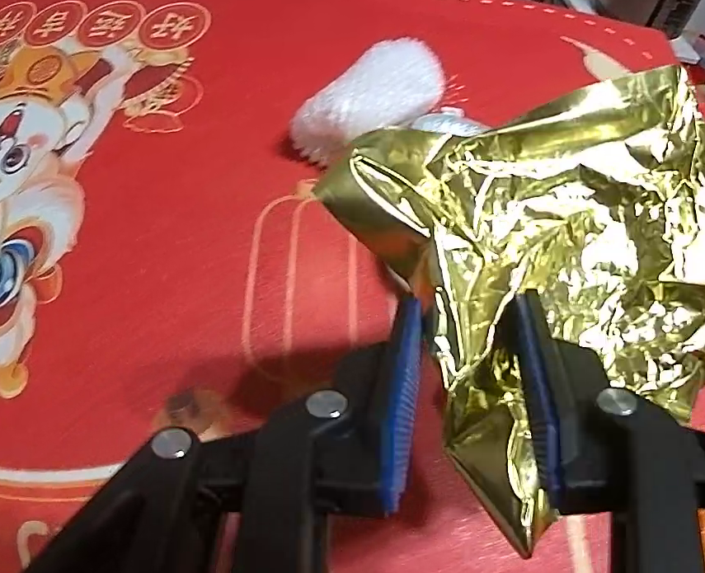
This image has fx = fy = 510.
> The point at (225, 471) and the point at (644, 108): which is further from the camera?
The point at (644, 108).
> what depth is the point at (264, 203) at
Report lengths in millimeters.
336 mm.
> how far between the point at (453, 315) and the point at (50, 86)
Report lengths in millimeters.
426 mm.
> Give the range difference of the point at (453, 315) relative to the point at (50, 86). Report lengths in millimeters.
-254 mm.
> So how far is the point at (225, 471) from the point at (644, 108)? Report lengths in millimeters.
145 mm.
